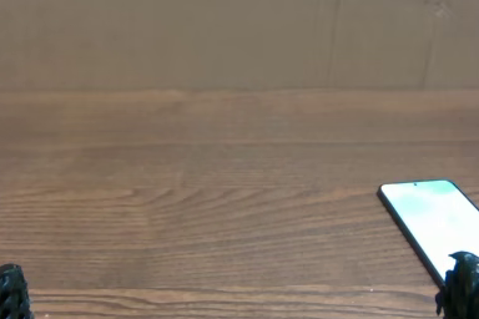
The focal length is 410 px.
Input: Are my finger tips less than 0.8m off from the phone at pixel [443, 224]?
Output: yes
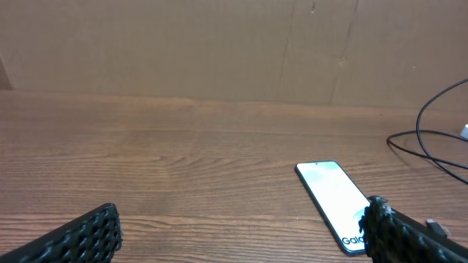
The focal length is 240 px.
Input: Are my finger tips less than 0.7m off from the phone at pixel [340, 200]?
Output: yes
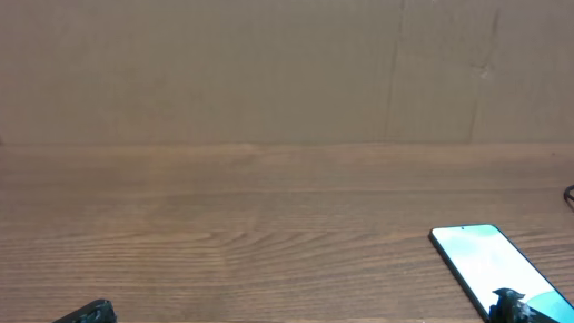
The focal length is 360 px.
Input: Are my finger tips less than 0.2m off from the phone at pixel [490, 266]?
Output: no
